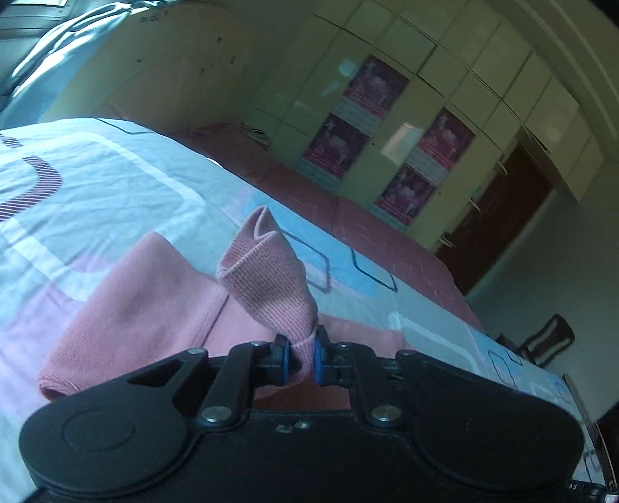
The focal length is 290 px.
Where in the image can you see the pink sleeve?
(267, 278)

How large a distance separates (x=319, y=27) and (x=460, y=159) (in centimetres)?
168.7

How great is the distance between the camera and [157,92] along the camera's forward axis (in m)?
0.819

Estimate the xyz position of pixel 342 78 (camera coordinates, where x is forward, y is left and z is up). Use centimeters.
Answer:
(202.4, -31.8, 152.2)

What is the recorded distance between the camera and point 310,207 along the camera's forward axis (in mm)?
1553

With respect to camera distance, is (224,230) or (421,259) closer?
(224,230)

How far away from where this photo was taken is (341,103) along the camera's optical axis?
2.135 m

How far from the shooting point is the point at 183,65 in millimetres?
846

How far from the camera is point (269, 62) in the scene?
5.731 ft

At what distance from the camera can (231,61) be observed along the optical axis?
1.201 meters

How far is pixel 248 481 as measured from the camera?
0.040m

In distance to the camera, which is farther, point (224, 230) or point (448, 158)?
point (448, 158)

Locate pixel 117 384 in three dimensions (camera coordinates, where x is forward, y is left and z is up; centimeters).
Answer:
(6.1, 5.1, -3.3)

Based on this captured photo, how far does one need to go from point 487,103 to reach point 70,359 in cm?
292.1

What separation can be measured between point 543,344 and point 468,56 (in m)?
2.731

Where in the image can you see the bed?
[116,185]

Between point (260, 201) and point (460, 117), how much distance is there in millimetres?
2399

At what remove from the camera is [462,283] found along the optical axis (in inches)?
132.45
